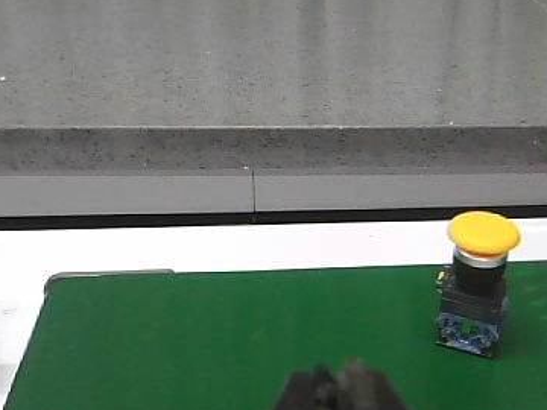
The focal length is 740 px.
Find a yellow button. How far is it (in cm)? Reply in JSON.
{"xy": [482, 233], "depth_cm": 40.3}
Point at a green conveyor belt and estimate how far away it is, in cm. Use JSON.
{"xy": [155, 359], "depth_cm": 41.2}
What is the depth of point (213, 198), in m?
0.659
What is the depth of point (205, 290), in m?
0.466
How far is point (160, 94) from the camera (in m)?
0.668
